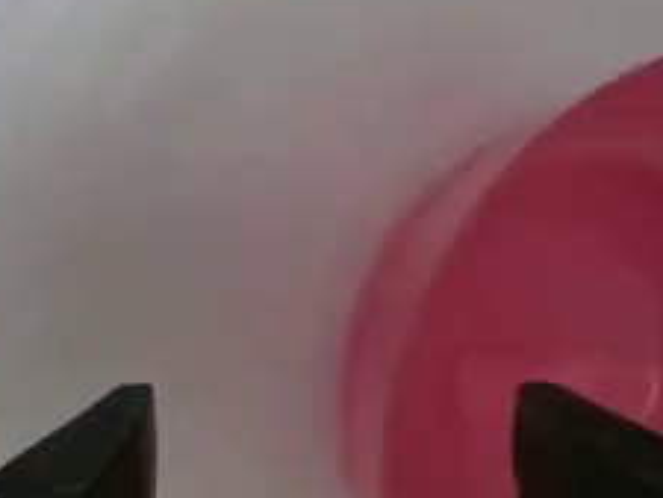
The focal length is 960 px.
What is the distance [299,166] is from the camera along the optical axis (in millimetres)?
167

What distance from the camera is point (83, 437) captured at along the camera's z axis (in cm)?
8.8

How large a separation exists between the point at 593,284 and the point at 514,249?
0.02 m

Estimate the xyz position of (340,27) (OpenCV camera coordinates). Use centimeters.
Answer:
(0.1, -3.8, 16.6)

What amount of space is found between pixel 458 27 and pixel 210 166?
52 mm

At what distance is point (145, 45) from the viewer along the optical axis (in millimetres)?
155

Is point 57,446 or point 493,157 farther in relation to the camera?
point 493,157

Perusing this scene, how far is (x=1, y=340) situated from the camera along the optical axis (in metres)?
0.15

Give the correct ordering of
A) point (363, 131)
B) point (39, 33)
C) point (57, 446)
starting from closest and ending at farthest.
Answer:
point (57, 446), point (39, 33), point (363, 131)

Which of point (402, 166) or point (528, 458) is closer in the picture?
point (528, 458)

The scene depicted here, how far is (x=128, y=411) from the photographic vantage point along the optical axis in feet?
0.32

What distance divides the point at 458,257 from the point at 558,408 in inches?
2.84

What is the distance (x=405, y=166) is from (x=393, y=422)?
0.05m

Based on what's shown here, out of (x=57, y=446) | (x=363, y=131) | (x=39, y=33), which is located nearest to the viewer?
(x=57, y=446)

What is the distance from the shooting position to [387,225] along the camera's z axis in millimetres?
174

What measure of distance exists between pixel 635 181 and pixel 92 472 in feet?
0.40

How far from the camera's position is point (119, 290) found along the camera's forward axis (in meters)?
0.16

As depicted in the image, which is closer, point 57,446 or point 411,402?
point 57,446

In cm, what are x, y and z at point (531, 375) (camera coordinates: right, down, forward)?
(3.6, 2.3, 17.7)

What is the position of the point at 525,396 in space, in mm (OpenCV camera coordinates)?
(21, 16, 107)

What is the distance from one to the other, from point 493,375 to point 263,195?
0.175ft

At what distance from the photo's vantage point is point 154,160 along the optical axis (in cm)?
15.8

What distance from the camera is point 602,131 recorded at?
0.17 meters
